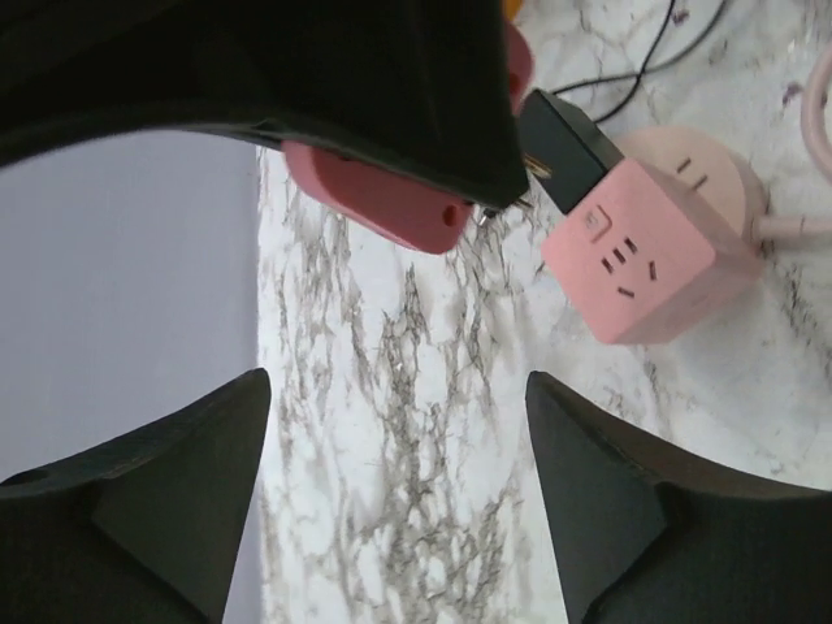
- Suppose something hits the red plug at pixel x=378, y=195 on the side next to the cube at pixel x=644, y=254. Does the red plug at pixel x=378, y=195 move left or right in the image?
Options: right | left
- left
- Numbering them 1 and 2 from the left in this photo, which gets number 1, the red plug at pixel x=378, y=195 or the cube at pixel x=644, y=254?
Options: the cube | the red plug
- the red plug
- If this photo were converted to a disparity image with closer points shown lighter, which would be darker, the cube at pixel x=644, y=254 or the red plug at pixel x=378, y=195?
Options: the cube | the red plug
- the cube
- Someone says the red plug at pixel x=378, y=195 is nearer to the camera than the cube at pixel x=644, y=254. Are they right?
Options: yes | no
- yes
